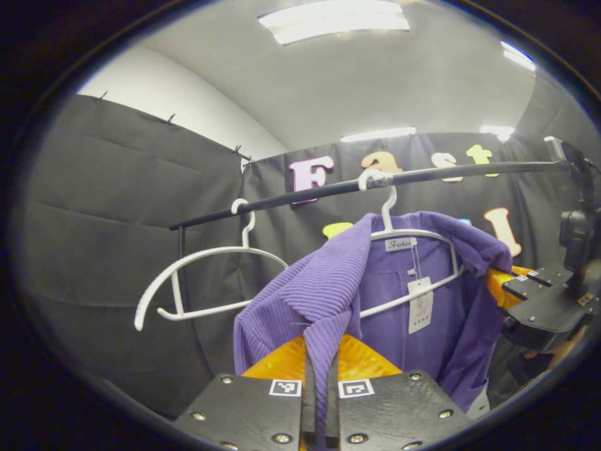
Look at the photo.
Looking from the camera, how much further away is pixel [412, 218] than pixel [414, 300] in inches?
1.4 inches

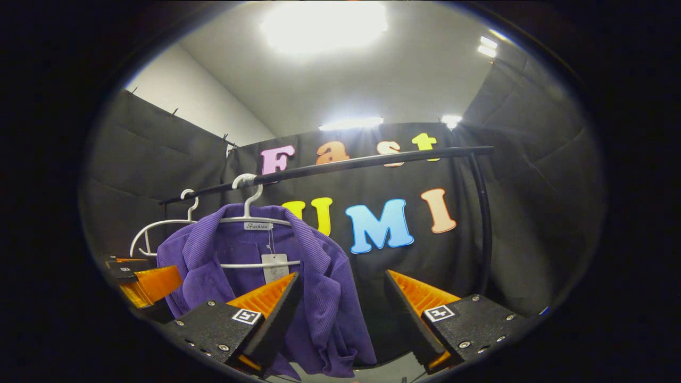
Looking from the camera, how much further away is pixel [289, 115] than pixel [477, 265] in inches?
64.9 inches

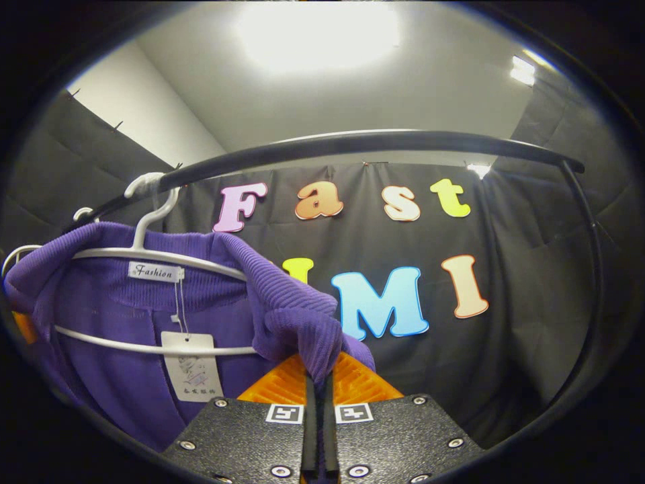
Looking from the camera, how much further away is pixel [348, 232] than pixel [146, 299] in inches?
32.2 inches

